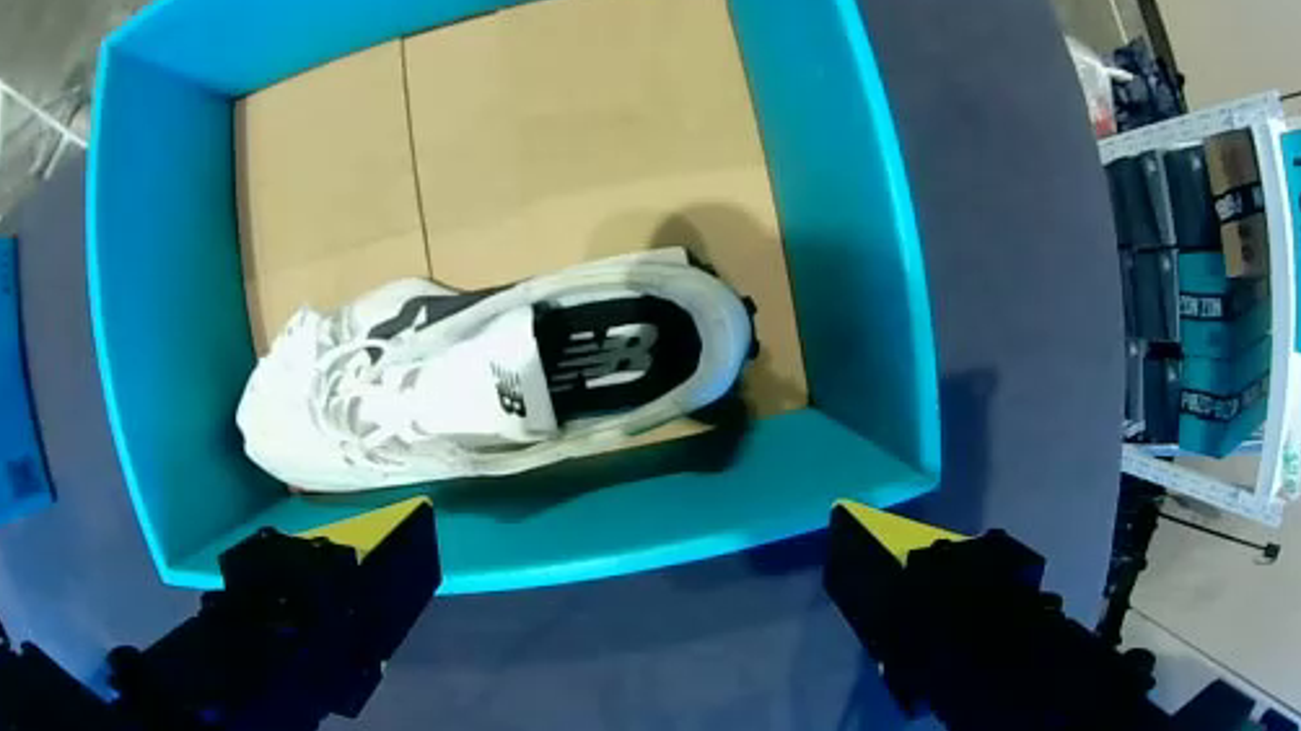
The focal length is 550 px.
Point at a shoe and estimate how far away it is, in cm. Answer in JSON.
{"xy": [418, 384], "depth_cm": 22.9}
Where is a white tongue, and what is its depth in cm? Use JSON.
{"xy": [480, 387], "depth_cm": 22.2}
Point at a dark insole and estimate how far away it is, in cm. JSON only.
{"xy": [612, 353], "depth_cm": 27.2}
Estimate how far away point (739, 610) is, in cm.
32.5
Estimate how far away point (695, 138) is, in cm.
31.5
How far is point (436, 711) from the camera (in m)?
0.32
